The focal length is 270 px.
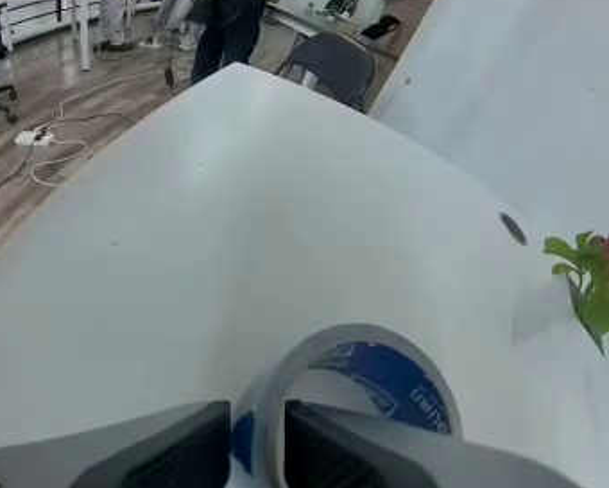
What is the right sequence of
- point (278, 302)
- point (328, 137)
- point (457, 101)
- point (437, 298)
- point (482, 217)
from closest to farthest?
point (278, 302)
point (437, 298)
point (328, 137)
point (482, 217)
point (457, 101)

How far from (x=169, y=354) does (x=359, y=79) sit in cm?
95.9

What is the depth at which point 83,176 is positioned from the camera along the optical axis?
147mm

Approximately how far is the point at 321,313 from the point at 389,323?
0.171 feet

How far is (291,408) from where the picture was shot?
0.095 metres

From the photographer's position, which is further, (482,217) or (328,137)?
(482,217)

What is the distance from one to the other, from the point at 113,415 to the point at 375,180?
11.57 inches

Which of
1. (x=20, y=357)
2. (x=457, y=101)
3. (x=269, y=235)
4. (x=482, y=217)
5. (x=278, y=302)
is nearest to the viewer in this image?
(x=20, y=357)

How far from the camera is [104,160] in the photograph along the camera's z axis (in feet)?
0.534

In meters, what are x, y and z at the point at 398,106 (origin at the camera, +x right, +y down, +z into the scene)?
(0.371, -0.529, 1.005)

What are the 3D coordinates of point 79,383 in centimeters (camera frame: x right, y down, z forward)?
(-9.6, 5.9, 8.3)

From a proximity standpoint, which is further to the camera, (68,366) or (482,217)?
(482,217)

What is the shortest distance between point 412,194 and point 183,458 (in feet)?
1.043

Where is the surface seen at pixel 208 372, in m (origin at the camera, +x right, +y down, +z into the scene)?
(-0.044, 0.060, 0.113)

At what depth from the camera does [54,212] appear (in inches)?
4.84

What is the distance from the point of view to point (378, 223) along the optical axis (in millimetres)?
243

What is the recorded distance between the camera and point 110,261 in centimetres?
12.3

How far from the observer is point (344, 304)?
17.2cm

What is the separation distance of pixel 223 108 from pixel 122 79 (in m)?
2.182

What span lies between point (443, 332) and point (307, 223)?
0.133 m

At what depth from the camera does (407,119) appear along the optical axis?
39.90 inches

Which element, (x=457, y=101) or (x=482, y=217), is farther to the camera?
(x=457, y=101)

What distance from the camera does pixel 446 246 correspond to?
0.272m
